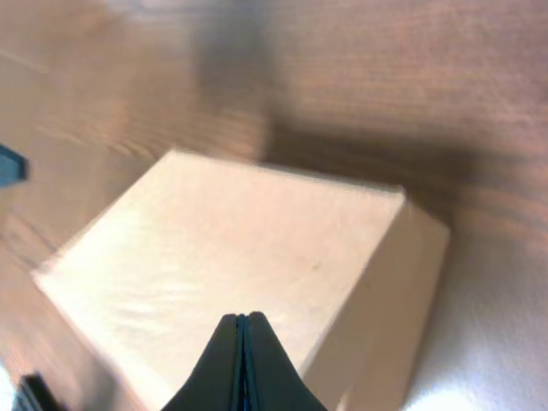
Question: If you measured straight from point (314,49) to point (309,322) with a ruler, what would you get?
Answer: 0.284 metres

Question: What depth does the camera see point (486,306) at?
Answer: 0.236 metres

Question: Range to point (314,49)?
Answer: 0.358 metres

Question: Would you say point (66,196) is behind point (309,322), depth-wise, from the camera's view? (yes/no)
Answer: yes

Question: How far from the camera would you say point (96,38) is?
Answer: 0.699 metres

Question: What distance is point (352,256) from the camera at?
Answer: 0.169 metres

